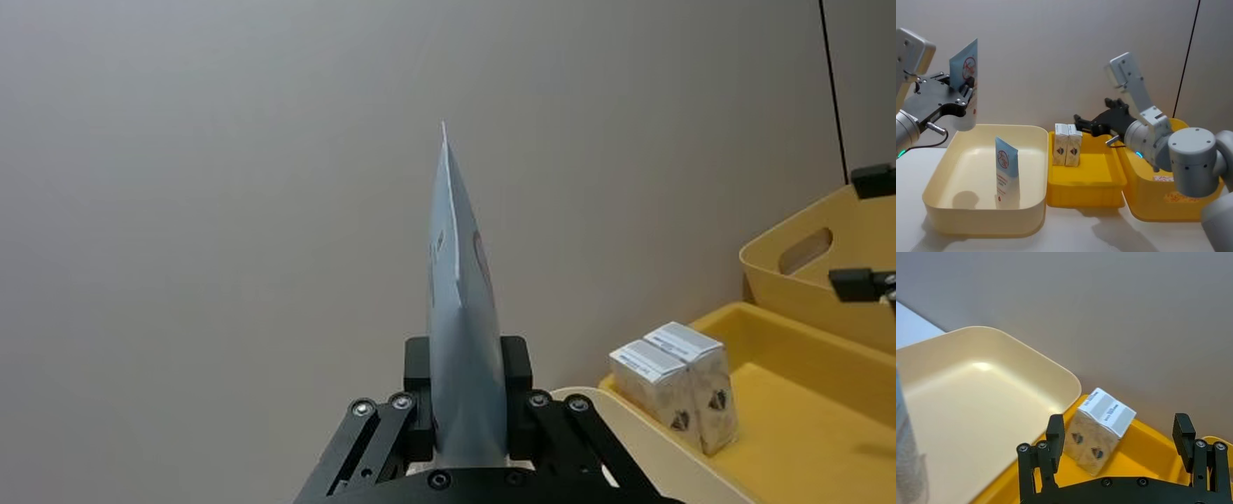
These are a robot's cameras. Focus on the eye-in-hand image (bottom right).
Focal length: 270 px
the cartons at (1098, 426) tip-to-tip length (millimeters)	112
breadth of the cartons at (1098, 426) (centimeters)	7.1
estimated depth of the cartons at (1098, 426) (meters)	0.347
